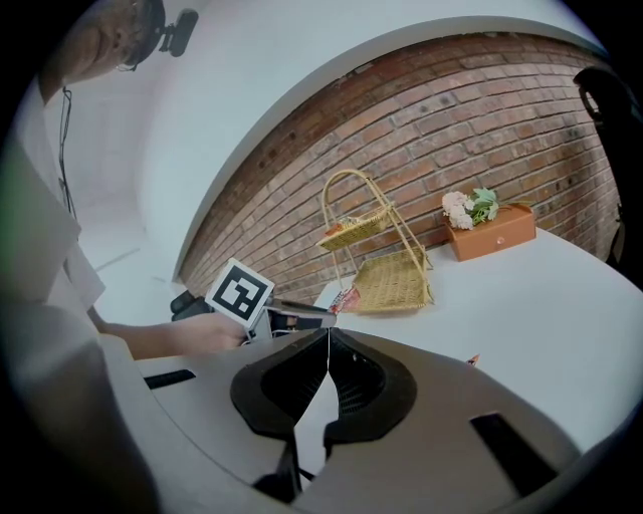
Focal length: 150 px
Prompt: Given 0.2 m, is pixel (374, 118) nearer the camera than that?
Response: no

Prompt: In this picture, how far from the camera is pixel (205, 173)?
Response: 0.554 m

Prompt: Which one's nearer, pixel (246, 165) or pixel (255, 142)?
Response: pixel (255, 142)

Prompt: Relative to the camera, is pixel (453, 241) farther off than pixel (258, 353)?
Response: yes

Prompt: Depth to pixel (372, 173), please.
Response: 0.470 m

